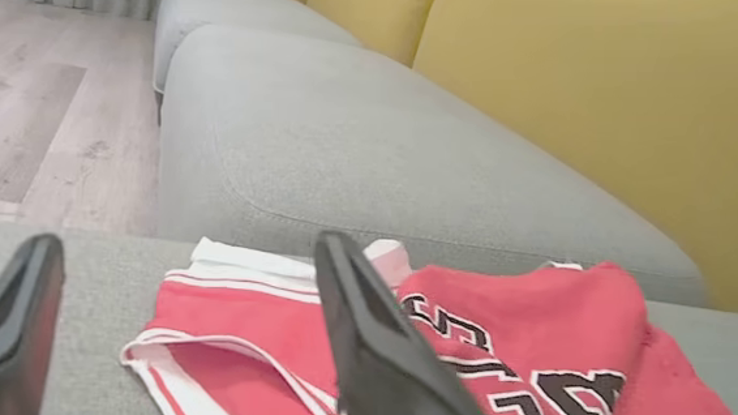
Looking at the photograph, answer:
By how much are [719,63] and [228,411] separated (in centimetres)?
84.8

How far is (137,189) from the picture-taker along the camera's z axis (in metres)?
1.339

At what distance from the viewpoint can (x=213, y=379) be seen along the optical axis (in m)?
0.275

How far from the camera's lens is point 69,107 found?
171.4cm

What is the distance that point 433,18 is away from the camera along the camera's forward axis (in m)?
1.682

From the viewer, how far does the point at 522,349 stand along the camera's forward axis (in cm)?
36.9

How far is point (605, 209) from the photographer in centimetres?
85.9

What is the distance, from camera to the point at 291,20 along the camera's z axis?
6.135 ft

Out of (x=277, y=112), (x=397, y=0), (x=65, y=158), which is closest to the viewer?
(x=277, y=112)

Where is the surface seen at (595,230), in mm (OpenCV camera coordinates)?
(233, 24, 769)

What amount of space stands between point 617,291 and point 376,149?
0.366m

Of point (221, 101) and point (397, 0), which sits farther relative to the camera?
point (397, 0)

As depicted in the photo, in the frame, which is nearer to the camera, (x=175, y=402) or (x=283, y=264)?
(x=175, y=402)

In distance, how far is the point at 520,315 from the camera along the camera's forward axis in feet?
1.316

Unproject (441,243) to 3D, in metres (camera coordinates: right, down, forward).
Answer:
(0.066, 0.035, 0.662)

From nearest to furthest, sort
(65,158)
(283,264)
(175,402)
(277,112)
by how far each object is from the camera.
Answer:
1. (175,402)
2. (283,264)
3. (277,112)
4. (65,158)

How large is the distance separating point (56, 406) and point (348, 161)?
517mm

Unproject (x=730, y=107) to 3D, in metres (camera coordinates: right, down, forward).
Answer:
(0.417, -0.119, 0.887)

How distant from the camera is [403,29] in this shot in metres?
1.780

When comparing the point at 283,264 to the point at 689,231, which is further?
the point at 689,231

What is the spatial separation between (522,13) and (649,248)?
2.218 ft

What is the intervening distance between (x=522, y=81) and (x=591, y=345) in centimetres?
96.5

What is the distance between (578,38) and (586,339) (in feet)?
2.878
